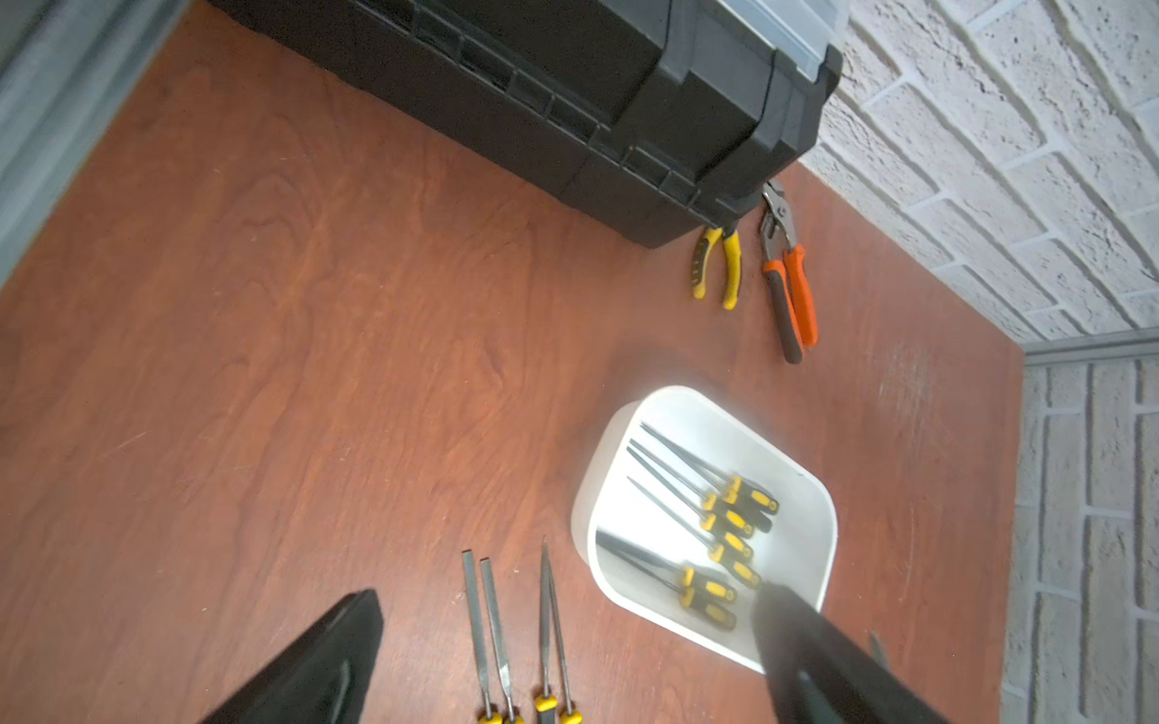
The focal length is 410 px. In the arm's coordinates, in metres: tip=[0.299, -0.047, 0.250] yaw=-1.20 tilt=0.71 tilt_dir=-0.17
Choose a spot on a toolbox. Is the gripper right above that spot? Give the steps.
Toolbox: pixel (646, 107)
Going straight down, the gripper lands at: (446, 480)
Offset right in the picture: about 0.094 m
Offset up in the picture: about 0.219 m
Picture right, in the arm's axes = (cos(yaw), sin(yaw)) = (cos(-1.20), sin(-1.20)) = (0.362, -0.932)
Picture up, in the arm's axes = (-sin(yaw), cos(yaw)) = (0.932, 0.362)
Move = offset right * picture right + offset up * picture up = 0.094 * (0.362, -0.932) + 0.219 * (0.932, 0.362) = (0.238, -0.008) m
Goal = tip + move = (0.299, -0.047) + (0.238, -0.008) = (0.537, -0.055) m
Distance to move = sqrt(0.238^2 + (-0.008)^2) = 0.238 m
Lined up (within 0.02 m)? 0.238 >= 0.02, so no
